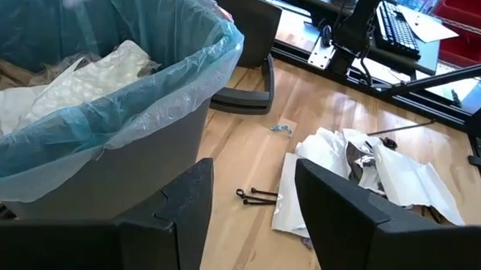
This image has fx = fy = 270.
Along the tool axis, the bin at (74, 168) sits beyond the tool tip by 3.3 centimetres.
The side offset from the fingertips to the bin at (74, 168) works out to 9.7 centimetres left.
